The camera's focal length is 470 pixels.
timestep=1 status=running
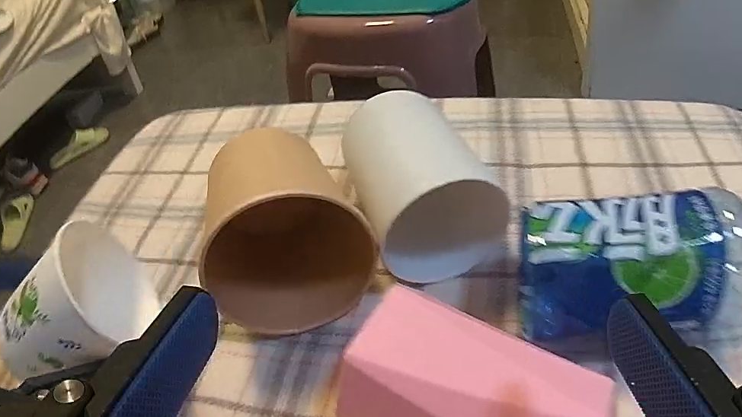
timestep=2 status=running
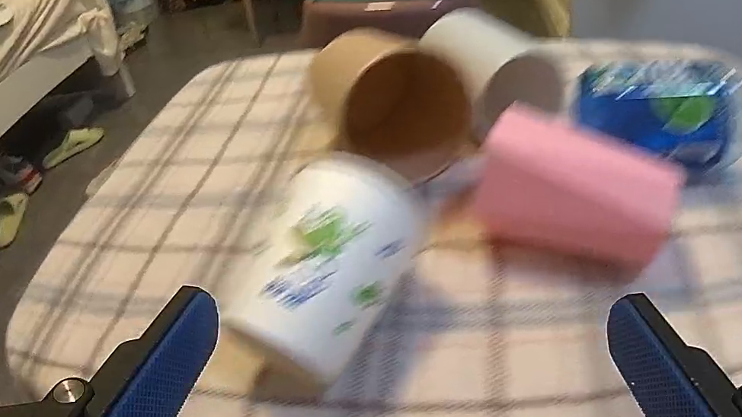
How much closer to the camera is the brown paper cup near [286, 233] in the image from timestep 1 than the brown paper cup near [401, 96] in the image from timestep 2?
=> 5 cm
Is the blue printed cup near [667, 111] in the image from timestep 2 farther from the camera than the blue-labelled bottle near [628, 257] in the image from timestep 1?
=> yes
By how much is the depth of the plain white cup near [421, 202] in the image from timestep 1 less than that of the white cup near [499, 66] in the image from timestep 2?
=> 6 cm
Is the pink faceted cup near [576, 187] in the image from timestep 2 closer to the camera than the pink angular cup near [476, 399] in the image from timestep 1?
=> no
